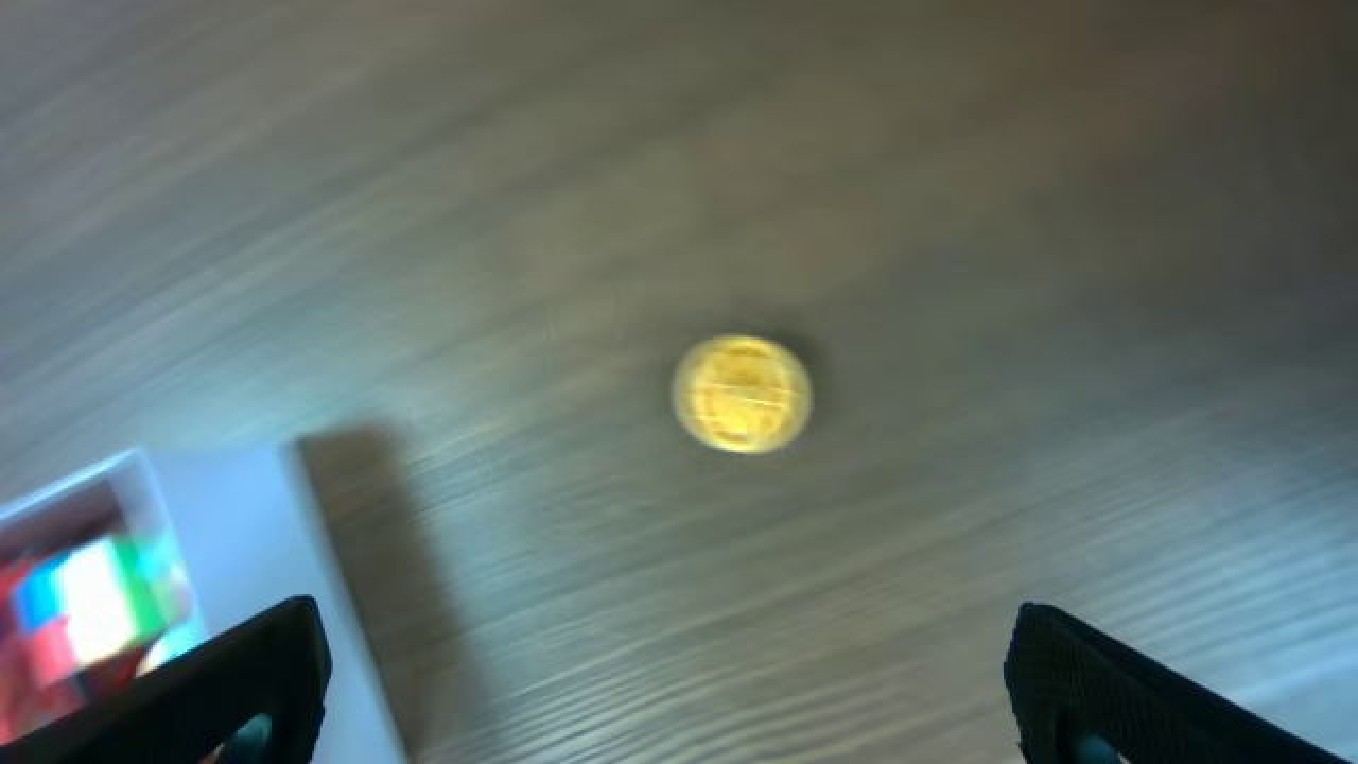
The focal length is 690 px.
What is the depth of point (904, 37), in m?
0.322
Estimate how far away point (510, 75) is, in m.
0.351
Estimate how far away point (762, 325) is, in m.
0.327
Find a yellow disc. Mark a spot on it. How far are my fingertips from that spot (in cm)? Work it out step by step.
Where the fingertips would meet: at (671, 632), depth: about 9.5 cm
Yellow disc: at (743, 385), depth: about 30.2 cm
Forward = object depth - fingertip depth = 30.2 - 9.5 = 20.7 cm
Right of the fingertips: about 3.1 cm
Down from the fingertips: about -3.2 cm
Straight-line distance = sqrt(forward^2 + right^2 + down^2) = sqrt(20.7^2 + 3.1^2 + (-3.2)^2) = 21.2 cm
